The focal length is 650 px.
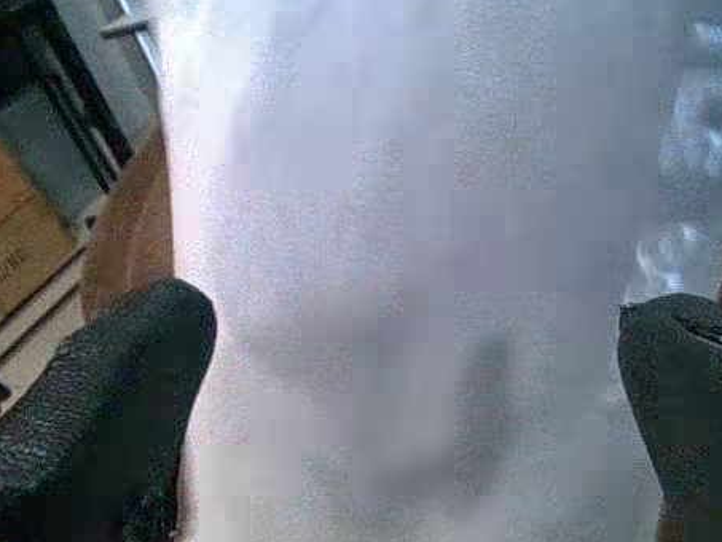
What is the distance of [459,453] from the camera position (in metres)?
0.21

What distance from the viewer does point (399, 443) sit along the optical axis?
0.21 meters

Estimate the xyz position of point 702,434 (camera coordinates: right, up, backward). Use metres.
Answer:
(0.042, -0.020, -0.081)

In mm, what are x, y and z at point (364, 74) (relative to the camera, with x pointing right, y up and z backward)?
(1, 53, -173)

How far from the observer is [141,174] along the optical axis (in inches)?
26.70

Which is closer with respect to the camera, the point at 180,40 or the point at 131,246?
the point at 180,40

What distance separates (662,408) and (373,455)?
0.432ft

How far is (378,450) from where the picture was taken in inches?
8.23

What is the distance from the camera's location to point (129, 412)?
7.3 centimetres

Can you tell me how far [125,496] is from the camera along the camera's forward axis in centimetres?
7.2

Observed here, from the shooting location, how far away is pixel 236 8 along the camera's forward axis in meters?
0.18

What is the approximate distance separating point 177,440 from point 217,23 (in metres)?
0.13

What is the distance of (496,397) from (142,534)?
13.9 cm

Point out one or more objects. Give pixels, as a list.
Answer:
- pillow (431,203)

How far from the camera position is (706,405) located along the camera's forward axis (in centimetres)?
8.0

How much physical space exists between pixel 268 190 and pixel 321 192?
0.053ft
